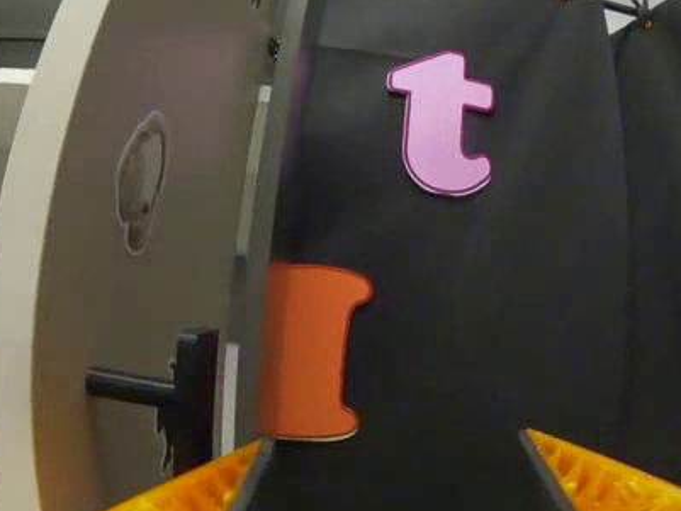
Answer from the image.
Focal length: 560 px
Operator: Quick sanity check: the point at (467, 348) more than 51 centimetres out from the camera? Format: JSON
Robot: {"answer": true}
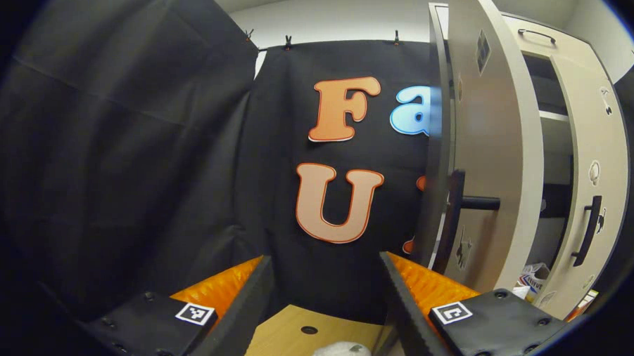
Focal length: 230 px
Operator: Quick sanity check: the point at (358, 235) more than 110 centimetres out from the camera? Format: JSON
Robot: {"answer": false}
